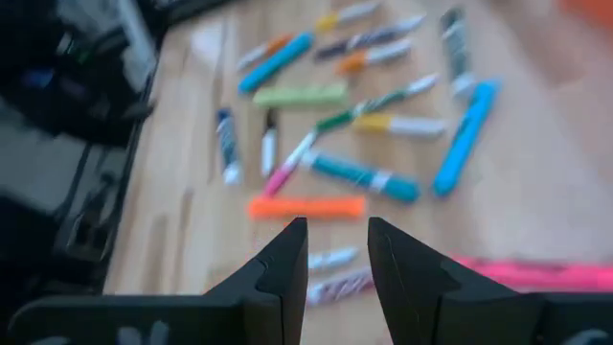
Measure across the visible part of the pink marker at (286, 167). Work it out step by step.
Real size ~ 8.9 cm
Edge pixels: (265, 196), (313, 132)
Size in the image = sqrt((313 - 265)**2 + (196 - 132)**2) = 80 px
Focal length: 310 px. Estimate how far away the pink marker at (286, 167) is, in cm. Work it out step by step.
Distance = focal length * real size / size in the image = 310 * 8.9 / 80 = 34.5 cm
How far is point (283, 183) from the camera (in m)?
0.34
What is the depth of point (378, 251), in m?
0.09
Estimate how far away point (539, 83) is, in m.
0.29
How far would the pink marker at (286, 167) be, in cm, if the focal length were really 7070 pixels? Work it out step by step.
Distance = focal length * real size / size in the image = 7070 * 8.9 / 80 = 786.5 cm
